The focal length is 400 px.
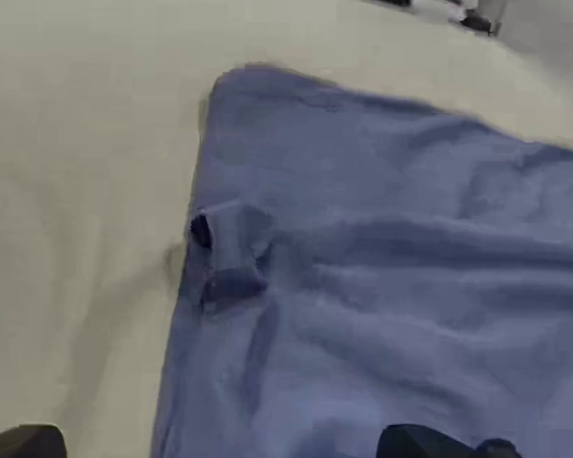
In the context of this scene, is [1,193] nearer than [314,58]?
Yes

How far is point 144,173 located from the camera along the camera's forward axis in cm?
21.5

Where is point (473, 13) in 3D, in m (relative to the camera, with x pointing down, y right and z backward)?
(-1.315, 1.193, -2.111)

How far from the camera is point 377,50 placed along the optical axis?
1.612ft

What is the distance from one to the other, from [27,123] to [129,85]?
0.09 metres

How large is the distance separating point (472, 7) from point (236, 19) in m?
2.35

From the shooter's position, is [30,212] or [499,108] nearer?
[30,212]

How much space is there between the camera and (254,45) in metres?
0.41

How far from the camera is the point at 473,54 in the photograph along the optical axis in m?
0.65

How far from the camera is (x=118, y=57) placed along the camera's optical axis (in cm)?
33.1

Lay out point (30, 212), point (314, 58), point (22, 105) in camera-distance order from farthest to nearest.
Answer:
point (314, 58)
point (22, 105)
point (30, 212)

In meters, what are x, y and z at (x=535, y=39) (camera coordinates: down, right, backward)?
(-1.406, 1.906, -2.467)

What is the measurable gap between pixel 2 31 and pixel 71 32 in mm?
106

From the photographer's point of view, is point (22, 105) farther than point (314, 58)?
No

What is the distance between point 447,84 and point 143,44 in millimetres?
352

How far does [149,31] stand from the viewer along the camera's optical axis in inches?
15.68

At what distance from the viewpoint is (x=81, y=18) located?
0.42 m

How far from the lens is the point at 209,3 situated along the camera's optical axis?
1.758 feet

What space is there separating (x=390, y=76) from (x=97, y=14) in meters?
0.38

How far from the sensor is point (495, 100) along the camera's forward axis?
0.47m

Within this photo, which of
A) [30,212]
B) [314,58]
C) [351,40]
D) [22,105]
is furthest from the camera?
[351,40]

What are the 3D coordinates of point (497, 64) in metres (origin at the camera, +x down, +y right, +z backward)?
(-0.304, 0.402, -0.653)

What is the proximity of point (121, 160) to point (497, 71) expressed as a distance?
638mm
